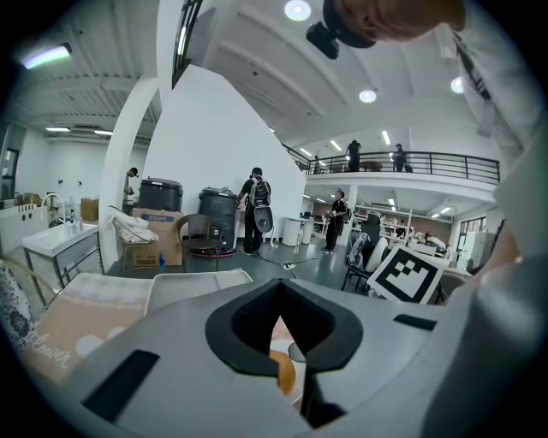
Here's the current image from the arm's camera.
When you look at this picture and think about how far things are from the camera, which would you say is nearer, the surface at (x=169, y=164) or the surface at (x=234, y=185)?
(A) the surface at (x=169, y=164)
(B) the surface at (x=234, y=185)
(A) the surface at (x=169, y=164)

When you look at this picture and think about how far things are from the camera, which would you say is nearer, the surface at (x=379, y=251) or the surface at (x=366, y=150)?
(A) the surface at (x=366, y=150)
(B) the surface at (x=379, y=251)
(B) the surface at (x=379, y=251)

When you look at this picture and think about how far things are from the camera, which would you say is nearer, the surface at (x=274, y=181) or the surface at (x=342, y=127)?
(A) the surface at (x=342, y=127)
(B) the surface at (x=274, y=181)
(B) the surface at (x=274, y=181)

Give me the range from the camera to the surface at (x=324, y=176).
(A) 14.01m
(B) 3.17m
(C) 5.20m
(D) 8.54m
(C) 5.20m

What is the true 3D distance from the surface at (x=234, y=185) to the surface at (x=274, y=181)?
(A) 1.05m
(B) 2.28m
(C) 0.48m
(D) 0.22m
(A) 1.05m

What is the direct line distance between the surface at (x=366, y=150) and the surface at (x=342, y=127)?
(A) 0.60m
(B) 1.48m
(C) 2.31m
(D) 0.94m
(C) 2.31m

